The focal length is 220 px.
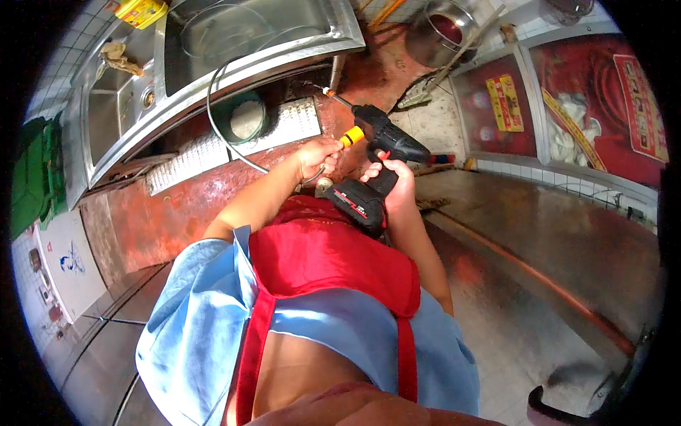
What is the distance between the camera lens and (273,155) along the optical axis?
118.4 centimetres

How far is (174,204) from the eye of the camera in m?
1.139

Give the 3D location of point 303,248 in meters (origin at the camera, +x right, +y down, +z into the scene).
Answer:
(-0.045, 0.035, 0.243)

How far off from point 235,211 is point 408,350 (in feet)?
1.039

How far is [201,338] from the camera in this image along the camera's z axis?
0.131 m

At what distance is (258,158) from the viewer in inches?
46.09

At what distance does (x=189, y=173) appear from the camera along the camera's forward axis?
1.156 m

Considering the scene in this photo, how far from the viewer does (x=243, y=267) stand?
195 millimetres

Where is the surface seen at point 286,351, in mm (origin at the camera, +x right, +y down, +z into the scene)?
(-51, 123, 166)

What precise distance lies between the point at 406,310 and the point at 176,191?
150.1 centimetres

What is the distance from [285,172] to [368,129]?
203mm

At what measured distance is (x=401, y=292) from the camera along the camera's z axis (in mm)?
230

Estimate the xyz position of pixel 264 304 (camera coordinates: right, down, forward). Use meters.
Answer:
(-0.071, 0.080, 0.178)

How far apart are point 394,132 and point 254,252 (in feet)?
1.115

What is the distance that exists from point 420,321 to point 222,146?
1.357 metres

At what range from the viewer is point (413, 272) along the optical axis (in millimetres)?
280

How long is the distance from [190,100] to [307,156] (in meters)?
0.397

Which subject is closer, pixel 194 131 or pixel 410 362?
pixel 410 362

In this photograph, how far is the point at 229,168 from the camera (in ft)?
3.893

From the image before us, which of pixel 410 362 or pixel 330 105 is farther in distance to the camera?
pixel 330 105
